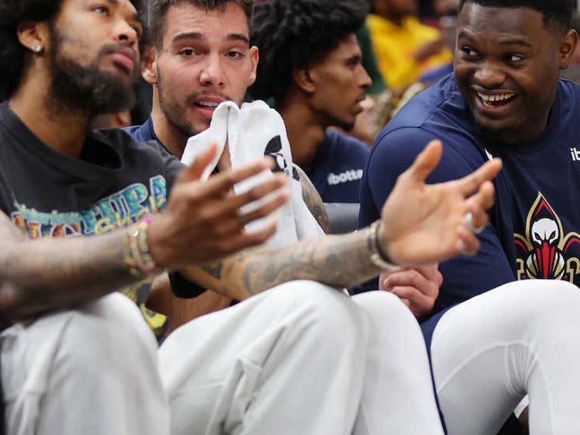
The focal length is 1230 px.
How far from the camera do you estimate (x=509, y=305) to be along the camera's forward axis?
2601mm

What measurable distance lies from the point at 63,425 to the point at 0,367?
177 millimetres

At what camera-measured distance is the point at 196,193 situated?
206cm

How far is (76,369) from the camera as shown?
2185 mm

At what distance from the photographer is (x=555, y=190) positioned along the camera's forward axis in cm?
314

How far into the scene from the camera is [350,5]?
4.58 metres

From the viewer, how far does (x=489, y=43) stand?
10.4 feet

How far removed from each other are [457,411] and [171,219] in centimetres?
97

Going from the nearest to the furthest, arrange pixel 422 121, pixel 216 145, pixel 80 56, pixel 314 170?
pixel 216 145, pixel 80 56, pixel 422 121, pixel 314 170

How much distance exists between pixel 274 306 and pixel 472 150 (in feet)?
3.04

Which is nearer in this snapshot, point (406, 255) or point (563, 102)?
point (406, 255)

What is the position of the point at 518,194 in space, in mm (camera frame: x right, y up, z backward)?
(585, 58, -3125)

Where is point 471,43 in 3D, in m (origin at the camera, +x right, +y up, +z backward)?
(0.47, 0.46, -3.20)

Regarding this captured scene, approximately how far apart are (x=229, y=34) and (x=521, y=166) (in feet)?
3.02

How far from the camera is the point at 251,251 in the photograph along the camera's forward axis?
107 inches

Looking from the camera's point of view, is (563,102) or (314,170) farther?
(314,170)

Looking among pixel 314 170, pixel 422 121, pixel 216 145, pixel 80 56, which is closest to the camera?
pixel 216 145

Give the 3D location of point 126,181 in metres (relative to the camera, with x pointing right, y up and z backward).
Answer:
(-0.36, 0.08, -2.74)

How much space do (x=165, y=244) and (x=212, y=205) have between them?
121mm

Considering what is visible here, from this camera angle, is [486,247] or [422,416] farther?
[486,247]

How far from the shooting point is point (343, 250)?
2.46m

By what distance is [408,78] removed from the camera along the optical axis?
291 inches

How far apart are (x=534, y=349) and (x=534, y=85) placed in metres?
0.86
